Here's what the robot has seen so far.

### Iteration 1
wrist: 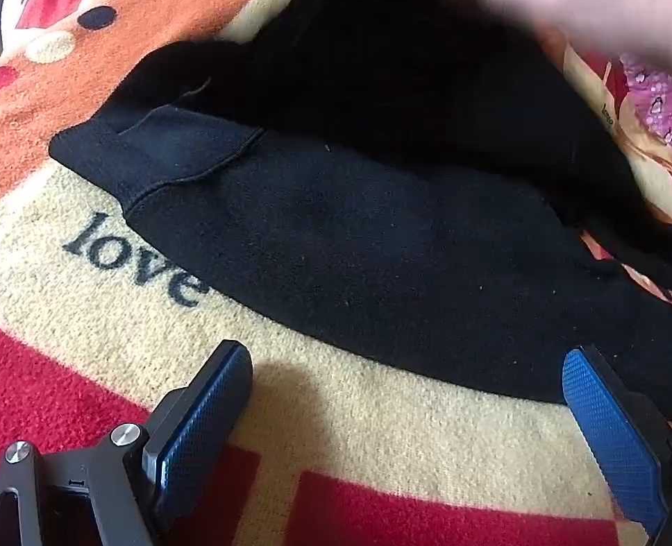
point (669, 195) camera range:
37.3cm
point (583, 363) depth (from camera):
9.7cm
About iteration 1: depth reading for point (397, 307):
15.3cm

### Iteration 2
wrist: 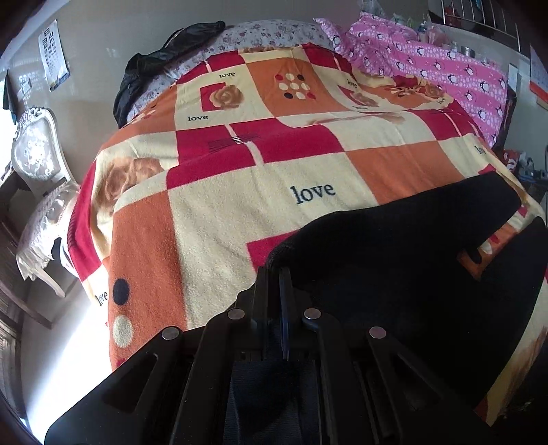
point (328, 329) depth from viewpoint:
6.8cm
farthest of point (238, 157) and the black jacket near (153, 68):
the black jacket near (153, 68)
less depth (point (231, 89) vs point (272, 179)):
point (272, 179)
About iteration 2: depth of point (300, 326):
7.4cm

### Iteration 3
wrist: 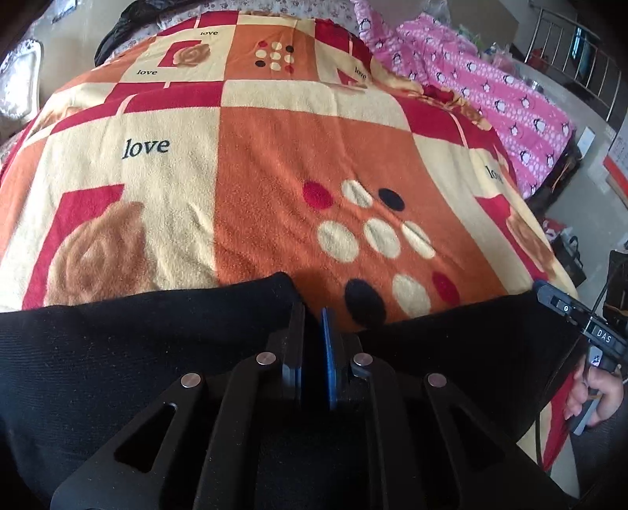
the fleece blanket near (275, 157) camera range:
20.7cm
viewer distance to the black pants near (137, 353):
8.9cm
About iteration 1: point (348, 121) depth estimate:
20.3cm

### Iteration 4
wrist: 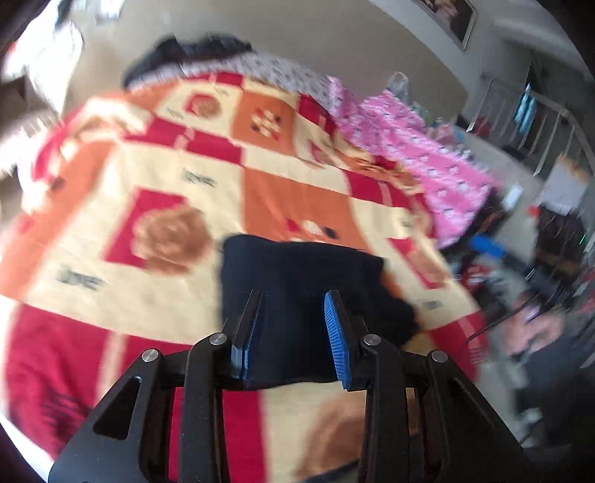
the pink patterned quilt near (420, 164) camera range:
101.4cm
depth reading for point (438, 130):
118.5cm
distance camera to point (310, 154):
84.5cm
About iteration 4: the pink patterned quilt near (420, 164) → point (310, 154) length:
62.2cm
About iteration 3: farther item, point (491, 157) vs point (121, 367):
point (491, 157)
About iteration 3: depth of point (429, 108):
31.3cm
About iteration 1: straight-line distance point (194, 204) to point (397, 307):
8.3cm
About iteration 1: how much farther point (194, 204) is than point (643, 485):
9.3cm
